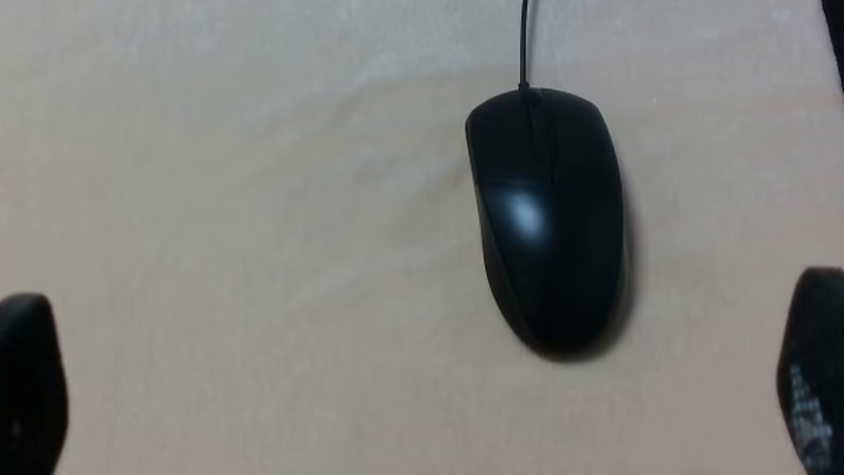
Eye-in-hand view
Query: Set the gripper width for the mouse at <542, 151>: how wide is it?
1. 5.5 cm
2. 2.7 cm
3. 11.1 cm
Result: 1
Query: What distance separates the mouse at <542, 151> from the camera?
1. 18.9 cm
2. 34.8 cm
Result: 2
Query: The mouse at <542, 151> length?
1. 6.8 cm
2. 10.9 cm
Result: 2
